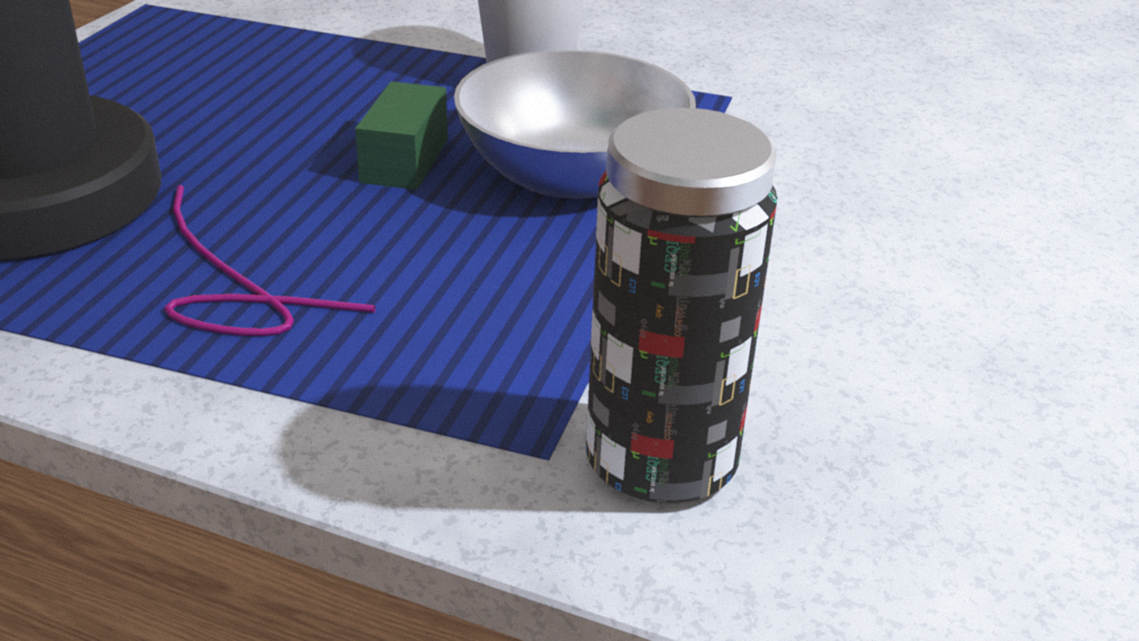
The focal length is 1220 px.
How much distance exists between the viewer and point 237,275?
24.78 inches

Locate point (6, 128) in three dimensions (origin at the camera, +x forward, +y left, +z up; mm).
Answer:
(627, 290, 99)

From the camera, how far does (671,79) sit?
2.421 ft

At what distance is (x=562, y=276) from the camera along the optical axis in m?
0.645

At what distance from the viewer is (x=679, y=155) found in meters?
0.432

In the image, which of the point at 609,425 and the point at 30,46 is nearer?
the point at 609,425

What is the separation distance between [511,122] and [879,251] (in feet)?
0.783

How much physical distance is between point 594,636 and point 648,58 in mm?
533

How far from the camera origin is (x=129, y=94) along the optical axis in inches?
31.93

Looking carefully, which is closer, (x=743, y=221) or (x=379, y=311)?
(x=743, y=221)

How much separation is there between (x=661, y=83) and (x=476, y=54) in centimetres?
19.5

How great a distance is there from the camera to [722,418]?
48.0 centimetres

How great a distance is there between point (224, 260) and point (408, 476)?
200mm

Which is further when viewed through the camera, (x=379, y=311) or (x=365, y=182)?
(x=365, y=182)

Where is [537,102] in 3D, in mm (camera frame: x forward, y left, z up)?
(767, 20, 137)

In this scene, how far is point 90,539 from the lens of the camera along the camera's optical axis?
5.231 ft

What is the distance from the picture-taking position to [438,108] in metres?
0.740

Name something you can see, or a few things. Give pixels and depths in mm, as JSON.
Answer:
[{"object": "block", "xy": [402, 135], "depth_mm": 697}]
